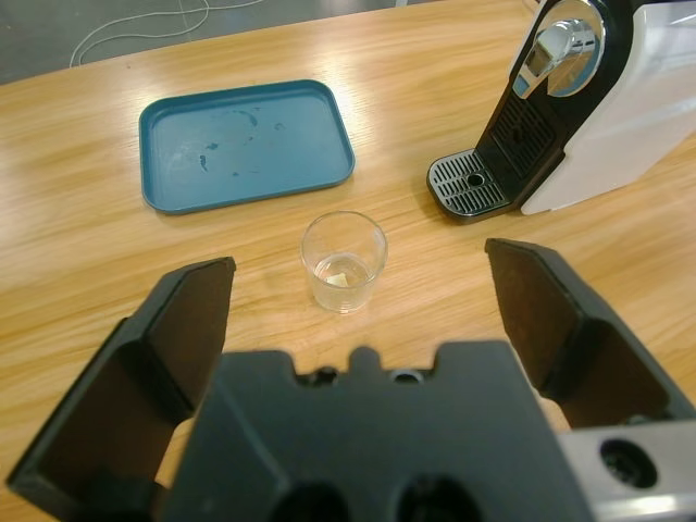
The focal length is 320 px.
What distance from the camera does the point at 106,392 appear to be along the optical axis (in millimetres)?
65

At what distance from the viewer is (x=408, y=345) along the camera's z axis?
32.0cm

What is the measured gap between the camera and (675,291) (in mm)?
361

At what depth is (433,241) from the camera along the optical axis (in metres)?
0.365

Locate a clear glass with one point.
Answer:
[344, 260]

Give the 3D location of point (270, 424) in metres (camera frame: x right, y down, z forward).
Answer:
(-0.013, 0.021, 0.048)

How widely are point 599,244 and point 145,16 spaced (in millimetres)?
2221

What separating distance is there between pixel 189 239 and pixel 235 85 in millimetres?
233

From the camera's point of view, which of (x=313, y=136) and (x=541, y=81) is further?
(x=313, y=136)

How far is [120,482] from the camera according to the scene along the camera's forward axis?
0.195 feet

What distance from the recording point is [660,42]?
0.200 metres

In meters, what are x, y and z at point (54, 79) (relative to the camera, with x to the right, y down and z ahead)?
(-0.399, -0.268, 0.411)

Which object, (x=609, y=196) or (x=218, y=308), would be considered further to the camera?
(x=609, y=196)

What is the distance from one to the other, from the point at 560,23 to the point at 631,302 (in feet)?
0.951

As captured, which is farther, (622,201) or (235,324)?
(622,201)

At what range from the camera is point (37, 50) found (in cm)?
147.3

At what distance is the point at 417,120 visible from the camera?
430 mm

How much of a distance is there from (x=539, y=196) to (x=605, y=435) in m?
0.354
